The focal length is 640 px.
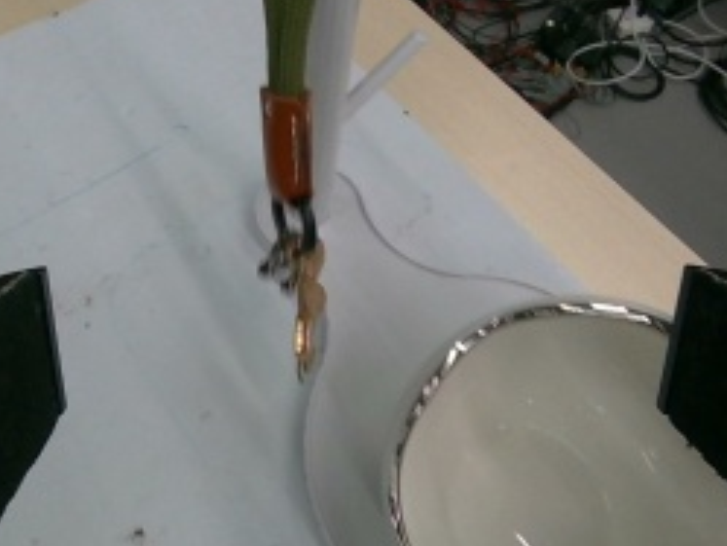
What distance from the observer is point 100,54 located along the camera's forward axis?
37.6cm

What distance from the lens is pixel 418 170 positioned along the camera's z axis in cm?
36.7

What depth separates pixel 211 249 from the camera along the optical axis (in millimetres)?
327

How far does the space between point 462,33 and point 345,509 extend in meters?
1.224

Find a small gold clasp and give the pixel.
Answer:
(308, 316)

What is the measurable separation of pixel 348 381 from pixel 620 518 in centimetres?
12.1

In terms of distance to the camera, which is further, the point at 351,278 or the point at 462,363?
the point at 351,278

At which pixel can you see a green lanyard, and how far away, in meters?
[290, 4], 0.191 meters

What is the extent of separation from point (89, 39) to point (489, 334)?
31.2cm

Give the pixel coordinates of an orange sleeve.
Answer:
[287,141]

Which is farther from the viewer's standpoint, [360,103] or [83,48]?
[83,48]

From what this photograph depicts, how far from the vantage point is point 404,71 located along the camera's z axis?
417mm

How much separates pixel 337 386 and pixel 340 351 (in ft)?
0.055

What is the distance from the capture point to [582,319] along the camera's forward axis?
0.223 meters

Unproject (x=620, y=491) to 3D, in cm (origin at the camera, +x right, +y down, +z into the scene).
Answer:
(10.3, 8.8, 27.0)

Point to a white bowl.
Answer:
(608,486)

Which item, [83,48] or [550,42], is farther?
[550,42]

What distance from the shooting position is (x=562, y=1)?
1.375 meters

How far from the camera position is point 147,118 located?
35.8 cm

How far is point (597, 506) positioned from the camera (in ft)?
0.904

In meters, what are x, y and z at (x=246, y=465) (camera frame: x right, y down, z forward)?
(-0.053, 0.087, 0.283)
